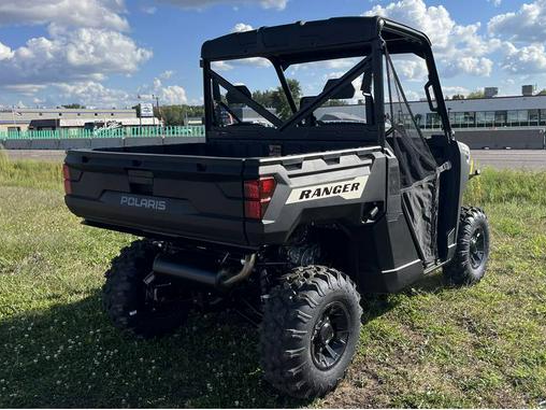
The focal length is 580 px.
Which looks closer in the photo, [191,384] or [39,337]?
[191,384]

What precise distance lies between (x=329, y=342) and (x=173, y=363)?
1.20 m

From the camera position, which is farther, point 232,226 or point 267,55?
point 267,55

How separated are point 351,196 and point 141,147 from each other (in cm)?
212

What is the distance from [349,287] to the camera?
3.70m

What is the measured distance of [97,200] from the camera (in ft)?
12.8

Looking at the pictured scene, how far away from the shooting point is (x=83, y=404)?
3678 millimetres

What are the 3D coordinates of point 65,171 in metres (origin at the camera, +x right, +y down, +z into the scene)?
(-1.48, -0.24, 4.16)

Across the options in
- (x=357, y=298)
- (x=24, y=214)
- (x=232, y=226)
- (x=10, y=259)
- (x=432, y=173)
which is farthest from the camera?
(x=24, y=214)

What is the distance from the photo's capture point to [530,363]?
12.9ft

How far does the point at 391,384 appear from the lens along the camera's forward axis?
3.74 meters

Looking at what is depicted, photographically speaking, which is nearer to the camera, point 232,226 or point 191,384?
point 232,226

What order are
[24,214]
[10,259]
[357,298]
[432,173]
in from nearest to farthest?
[357,298], [432,173], [10,259], [24,214]

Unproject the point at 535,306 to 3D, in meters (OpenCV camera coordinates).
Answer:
(2.30, 0.89, 5.00)

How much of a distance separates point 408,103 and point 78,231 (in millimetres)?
5861

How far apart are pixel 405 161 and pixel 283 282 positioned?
1.42 m

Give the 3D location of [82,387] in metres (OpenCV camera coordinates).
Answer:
(-1.26, 1.21, 3.87)

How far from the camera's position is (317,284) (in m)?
3.50

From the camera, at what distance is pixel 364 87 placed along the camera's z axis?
4110 millimetres

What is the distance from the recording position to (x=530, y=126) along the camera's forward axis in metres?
50.3

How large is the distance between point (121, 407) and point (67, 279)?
293 cm

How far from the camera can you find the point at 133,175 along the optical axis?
12.0 feet

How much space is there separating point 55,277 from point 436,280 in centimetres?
403
